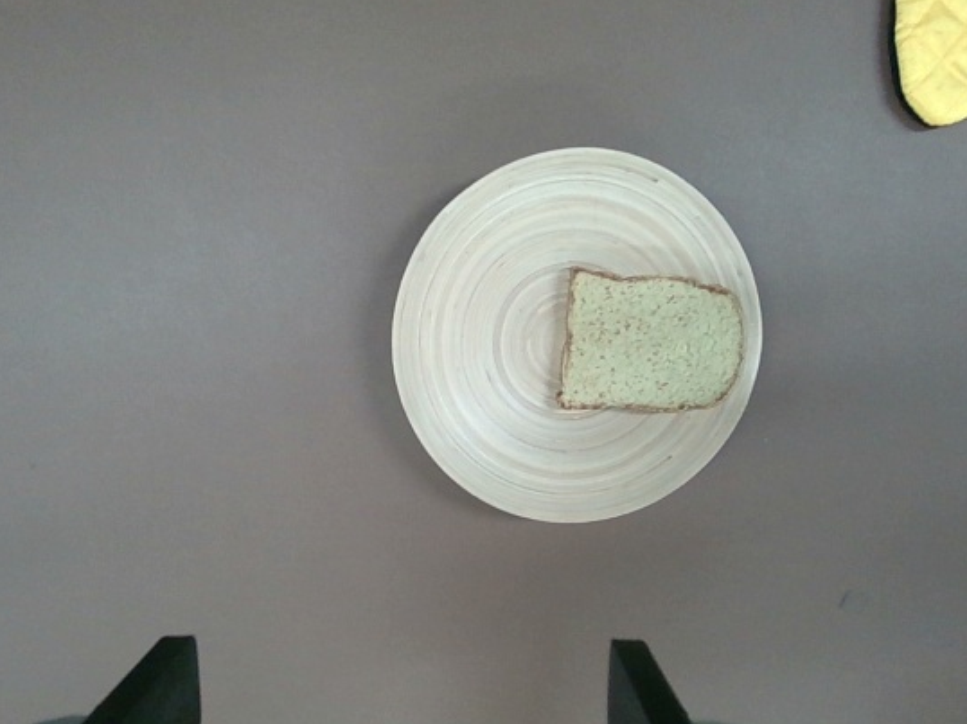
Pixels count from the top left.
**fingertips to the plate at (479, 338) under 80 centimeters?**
Yep.

